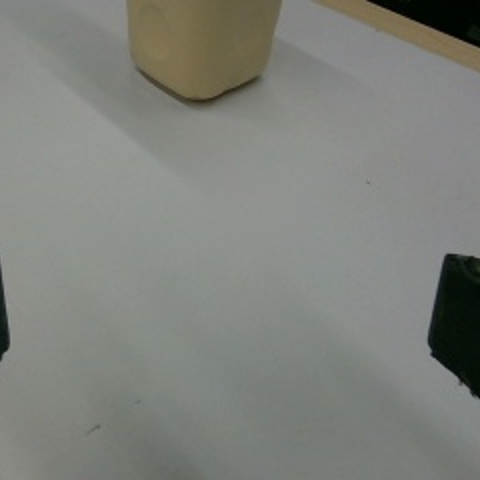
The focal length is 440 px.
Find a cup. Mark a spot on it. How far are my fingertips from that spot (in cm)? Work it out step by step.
Where the fingertips would meet: at (213, 264), depth ≈ 11.2 cm
Cup: at (205, 39), depth ≈ 25.6 cm
Forward = object depth − fingertip depth = 25.6 − 11.2 = 14.4 cm
Right of the fingertips ≈ 0.6 cm
Down from the fingertips ≈ -12.5 cm
Straight-line distance = √(forward² + right² + down²) = √(14.4² + 0.6² + (-12.5)²) = 19.1 cm
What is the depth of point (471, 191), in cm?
25.2
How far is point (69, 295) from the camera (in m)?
0.20
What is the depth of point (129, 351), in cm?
18.2
